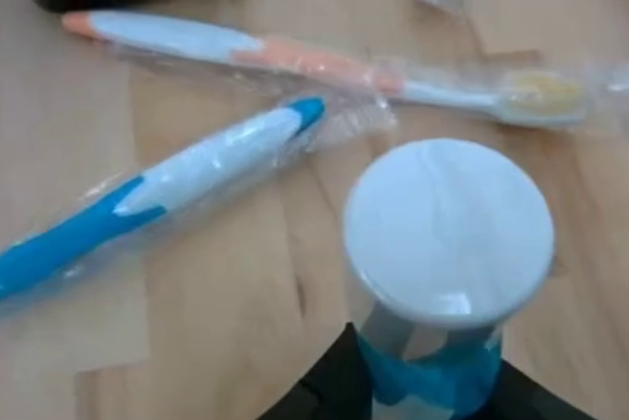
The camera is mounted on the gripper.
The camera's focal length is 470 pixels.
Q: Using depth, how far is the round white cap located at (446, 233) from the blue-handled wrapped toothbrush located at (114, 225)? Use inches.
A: 4.3 in
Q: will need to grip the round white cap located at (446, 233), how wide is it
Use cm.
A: 2.5 cm
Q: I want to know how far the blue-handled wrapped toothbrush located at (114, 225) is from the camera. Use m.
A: 0.131 m
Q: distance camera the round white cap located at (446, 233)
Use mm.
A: 55 mm
